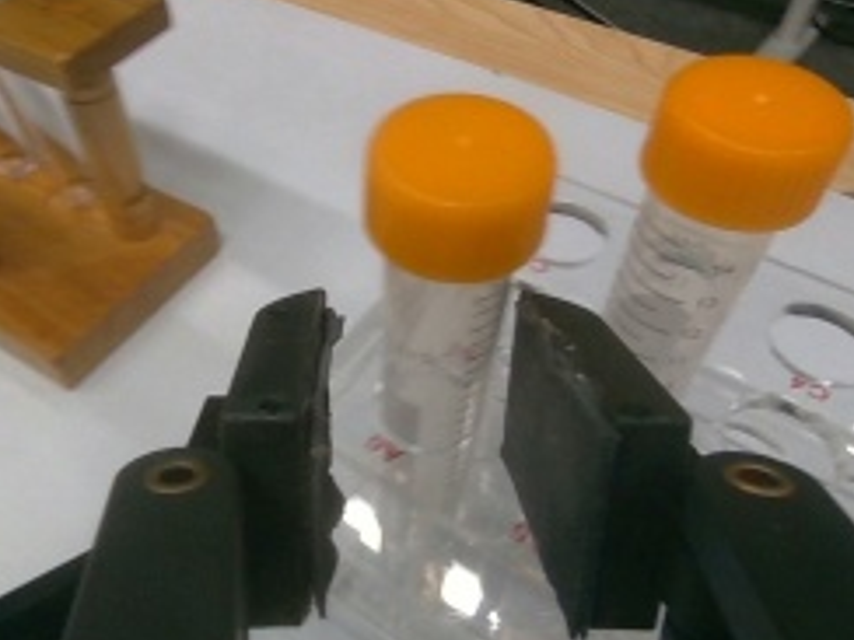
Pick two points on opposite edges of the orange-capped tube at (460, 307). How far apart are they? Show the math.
True size ≈ 4.2 cm
Opposite edges: (460, 96), (460, 445)
Size in the image = 445 - 96 = 349 px
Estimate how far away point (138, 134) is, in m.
0.293
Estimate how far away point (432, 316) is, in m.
0.091
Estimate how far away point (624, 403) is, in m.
0.073
